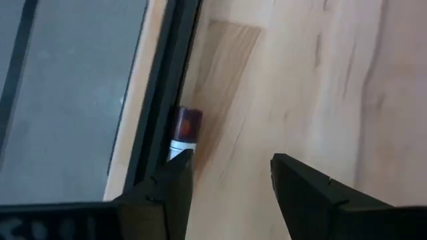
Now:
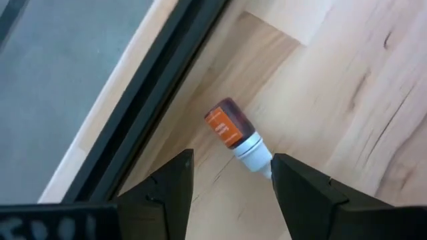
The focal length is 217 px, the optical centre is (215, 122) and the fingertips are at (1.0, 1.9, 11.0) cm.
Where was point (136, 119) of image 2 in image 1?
[157, 123]
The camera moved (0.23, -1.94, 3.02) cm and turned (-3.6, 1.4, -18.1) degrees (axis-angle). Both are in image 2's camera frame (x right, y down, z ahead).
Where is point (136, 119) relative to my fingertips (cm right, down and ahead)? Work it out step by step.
Match in image 1: (157, 123)
Lens distortion: small
Without the rotation = (157, 123) rotated by (3.6, -1.4, 18.1) degrees = (156, 90)
Parallax in y = 90 - 119 = -29 px
Pixels from centre = 90 - 122 = -32 px
Depth = (focal length · move down - pixels from centre · move ahead) / parallax = (217 · (-1.94) - (-32) · 3.02) / (-29) = (-420.98 - (-96.64)) / (-29) = -324.34 / (-29) = 11.2 cm
Right of the camera = (x - centre x) · depth / focal length = (136 - 215) · 11.2 / 217 = -4.1 cm
Down from the camera = (y - centre y) · depth / focal length = (119 - 122) · 11.2 / 217 = -0.2 cm
From the fingertips = (right, down, depth) - fingertips = (-4.1, -0.2, 11.2) - (1.0, 1.9, 11.0) = (-5.1, -2.1, 0.2) cm
Between the fingers? no
